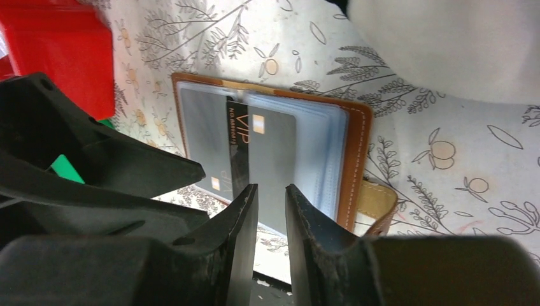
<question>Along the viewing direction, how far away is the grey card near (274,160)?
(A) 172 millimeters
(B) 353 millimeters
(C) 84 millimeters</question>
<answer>(A) 172 millimeters</answer>
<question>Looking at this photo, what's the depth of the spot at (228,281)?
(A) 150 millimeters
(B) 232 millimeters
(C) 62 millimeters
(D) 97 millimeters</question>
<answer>(C) 62 millimeters</answer>
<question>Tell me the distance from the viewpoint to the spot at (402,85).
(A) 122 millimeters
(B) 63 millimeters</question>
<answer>(A) 122 millimeters</answer>
